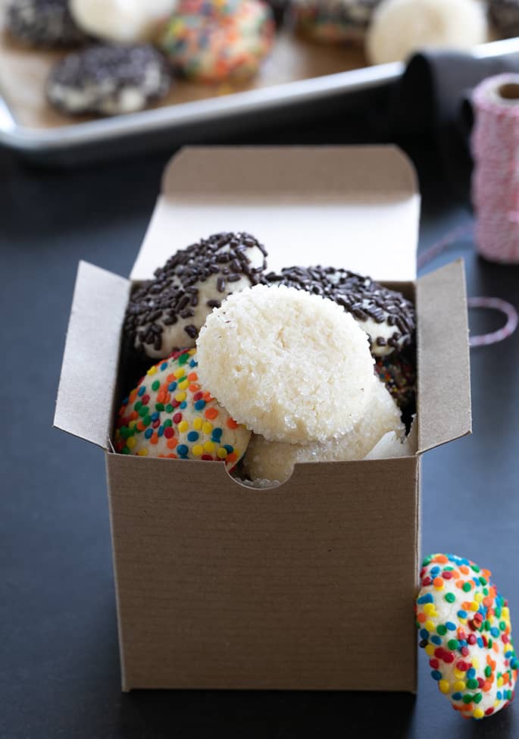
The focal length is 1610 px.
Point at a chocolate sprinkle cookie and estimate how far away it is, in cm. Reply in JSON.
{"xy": [358, 302], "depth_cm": 54.7}
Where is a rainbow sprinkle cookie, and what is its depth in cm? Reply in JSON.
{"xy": [178, 417], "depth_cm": 51.5}
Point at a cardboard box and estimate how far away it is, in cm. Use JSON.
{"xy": [301, 530], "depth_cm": 49.9}
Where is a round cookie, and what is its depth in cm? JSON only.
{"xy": [286, 364], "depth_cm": 49.3}
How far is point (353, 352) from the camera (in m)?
0.498
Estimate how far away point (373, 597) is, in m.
0.513
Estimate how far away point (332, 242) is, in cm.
63.7
